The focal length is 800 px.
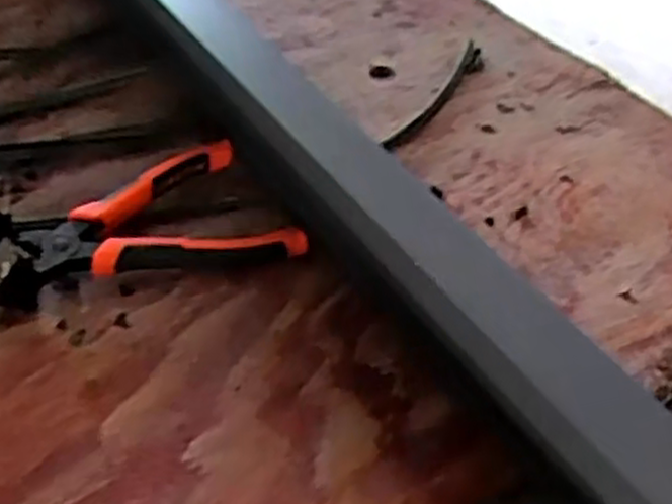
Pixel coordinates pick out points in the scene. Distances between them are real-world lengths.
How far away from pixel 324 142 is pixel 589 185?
0.688ft

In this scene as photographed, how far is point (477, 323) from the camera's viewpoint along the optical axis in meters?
0.320

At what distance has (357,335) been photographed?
41.1 centimetres

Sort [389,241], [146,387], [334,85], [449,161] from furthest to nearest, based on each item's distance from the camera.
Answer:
[334,85], [449,161], [146,387], [389,241]

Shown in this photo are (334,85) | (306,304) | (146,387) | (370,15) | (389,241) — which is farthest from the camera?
(370,15)

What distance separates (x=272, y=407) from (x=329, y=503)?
55 millimetres

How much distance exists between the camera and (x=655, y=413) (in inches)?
11.49

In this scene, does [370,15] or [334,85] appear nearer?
[334,85]

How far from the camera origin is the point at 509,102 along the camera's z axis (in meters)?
0.595

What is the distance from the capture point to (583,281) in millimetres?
461

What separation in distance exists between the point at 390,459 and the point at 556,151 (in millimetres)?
283

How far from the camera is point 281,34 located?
0.650 m

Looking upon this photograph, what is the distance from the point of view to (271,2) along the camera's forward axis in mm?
669

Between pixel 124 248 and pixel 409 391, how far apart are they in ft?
0.533

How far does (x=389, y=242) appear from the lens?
33.2 cm

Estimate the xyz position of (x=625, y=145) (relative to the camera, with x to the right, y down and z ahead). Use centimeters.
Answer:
(20.3, -7.5, 56.7)

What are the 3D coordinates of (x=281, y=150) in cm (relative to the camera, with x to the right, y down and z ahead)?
(-2.7, -5.0, 39.1)

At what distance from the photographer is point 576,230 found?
1.610 ft

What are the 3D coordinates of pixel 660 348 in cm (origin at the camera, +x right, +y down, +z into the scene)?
(17.0, 5.1, 42.3)

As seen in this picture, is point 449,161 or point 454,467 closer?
point 454,467

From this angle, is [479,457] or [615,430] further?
[479,457]

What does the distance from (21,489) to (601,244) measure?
344 mm

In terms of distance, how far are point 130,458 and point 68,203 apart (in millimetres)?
179
